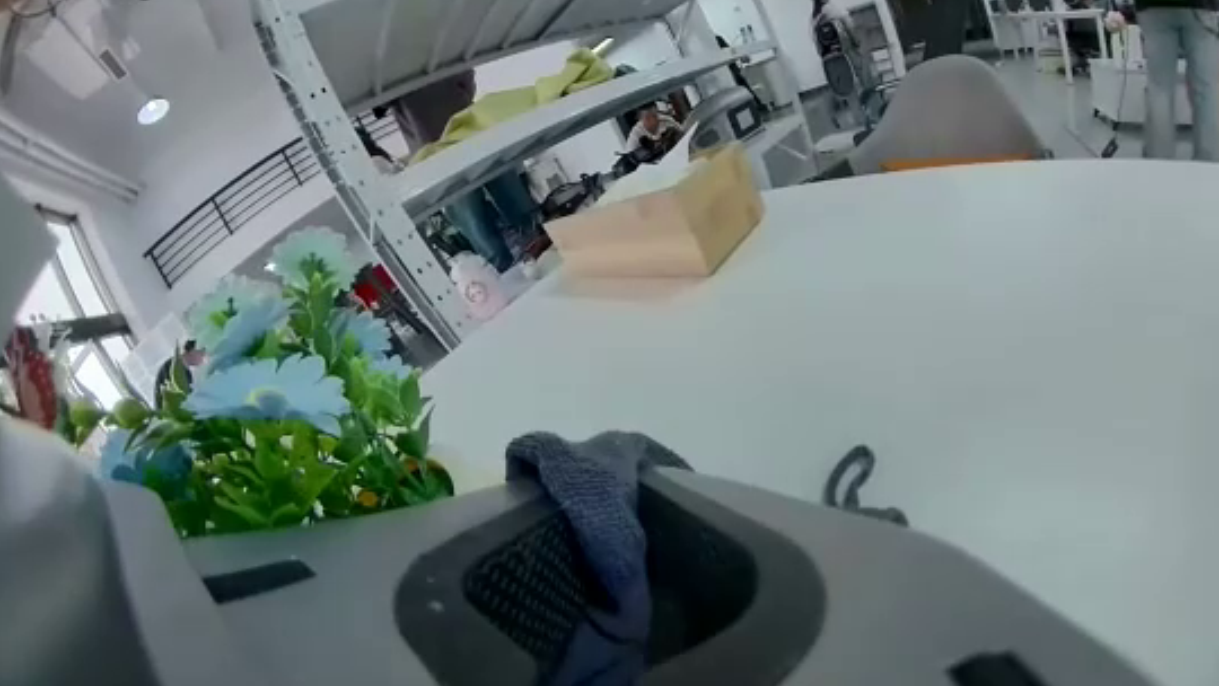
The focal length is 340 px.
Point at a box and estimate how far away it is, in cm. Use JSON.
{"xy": [680, 229], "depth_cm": 26.4}
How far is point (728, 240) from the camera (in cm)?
28.6
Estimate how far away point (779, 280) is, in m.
0.228
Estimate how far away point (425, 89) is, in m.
1.144
